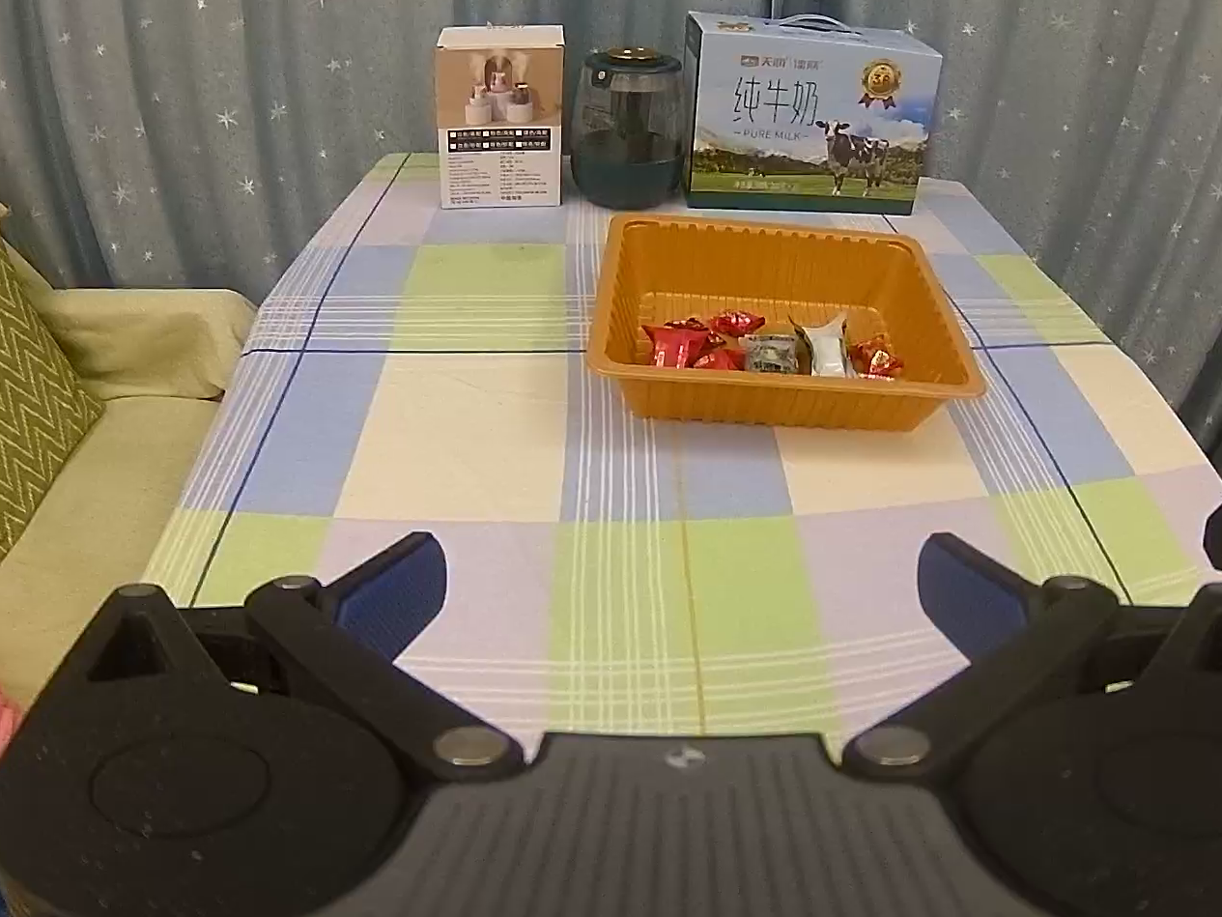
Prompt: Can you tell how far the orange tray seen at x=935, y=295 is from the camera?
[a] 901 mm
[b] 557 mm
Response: [b]

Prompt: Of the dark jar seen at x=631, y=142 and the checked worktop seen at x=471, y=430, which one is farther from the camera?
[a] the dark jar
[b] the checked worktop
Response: [a]

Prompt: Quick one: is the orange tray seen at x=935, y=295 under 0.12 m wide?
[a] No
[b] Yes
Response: [a]

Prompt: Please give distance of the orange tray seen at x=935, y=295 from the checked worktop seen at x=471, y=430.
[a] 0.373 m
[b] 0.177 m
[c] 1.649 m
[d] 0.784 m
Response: [a]

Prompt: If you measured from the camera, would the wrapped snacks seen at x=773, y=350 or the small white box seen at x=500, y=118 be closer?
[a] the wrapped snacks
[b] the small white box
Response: [a]

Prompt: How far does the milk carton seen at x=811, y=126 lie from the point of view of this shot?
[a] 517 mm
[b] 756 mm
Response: [b]

